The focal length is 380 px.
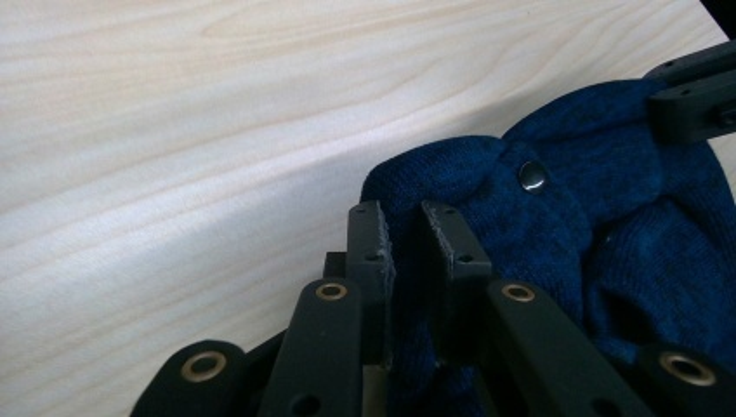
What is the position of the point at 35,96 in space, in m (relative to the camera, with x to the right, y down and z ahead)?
(-0.122, -0.041, 0.137)

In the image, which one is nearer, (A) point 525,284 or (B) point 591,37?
(A) point 525,284

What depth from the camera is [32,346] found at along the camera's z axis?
4.53 inches

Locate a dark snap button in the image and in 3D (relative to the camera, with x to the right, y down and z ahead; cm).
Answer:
(532, 174), at (5.2, -1.1, 12.0)

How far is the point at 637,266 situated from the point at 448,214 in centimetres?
7.8

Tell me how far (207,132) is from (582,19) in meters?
0.260

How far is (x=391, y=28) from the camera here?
202 millimetres

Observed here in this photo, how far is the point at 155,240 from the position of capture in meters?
0.135

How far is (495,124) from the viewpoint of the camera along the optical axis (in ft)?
0.669

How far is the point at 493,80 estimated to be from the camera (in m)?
0.214

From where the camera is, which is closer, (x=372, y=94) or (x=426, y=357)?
(x=426, y=357)

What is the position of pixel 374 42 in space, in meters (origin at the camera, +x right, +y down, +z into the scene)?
(0.003, -0.086, 0.195)

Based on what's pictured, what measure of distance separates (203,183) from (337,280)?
0.314 ft

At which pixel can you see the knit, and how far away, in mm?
[610,198], 136 mm

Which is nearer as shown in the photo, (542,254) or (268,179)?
(542,254)

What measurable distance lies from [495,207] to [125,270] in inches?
4.83

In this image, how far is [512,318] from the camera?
0.063 meters

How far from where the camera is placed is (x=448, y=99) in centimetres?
19.9

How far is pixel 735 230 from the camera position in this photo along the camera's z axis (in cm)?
15.3
